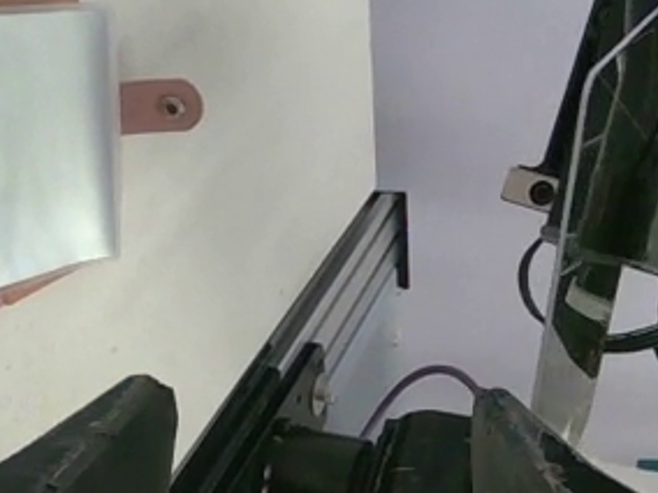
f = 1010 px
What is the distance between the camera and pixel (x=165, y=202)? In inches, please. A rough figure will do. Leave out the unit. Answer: 18
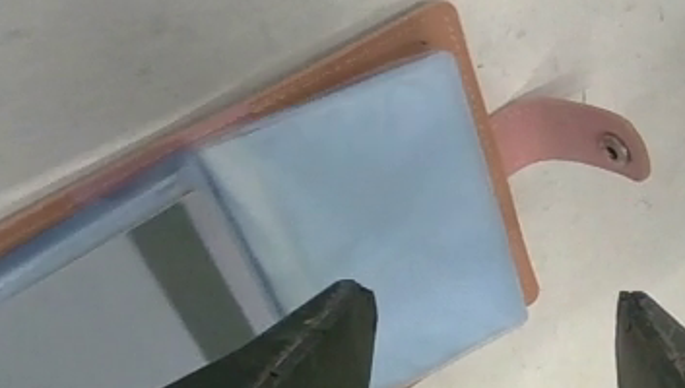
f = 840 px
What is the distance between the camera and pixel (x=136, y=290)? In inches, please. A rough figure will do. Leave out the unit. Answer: 8
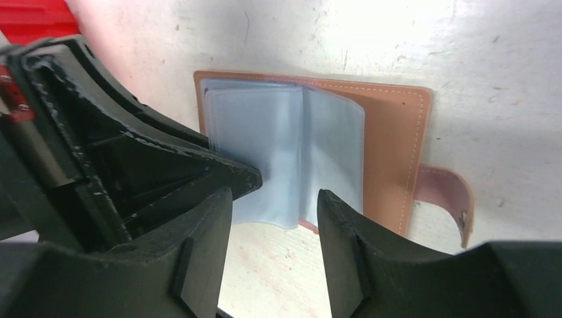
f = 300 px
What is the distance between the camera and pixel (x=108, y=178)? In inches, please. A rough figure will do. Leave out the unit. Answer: 5
